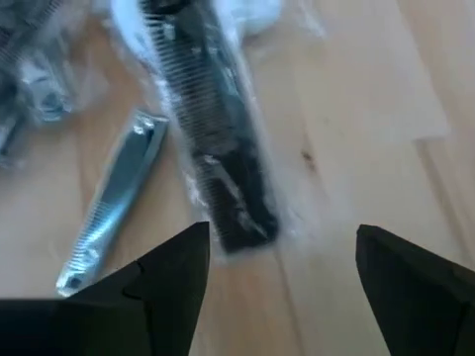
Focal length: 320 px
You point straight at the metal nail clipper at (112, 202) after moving 6.8cm left and 0.0cm up.
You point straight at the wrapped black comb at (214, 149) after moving 2.7cm left and 1.9cm up.
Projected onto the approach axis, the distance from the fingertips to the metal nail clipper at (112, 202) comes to 2.6cm.
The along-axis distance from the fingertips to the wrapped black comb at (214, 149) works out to 4.0cm.
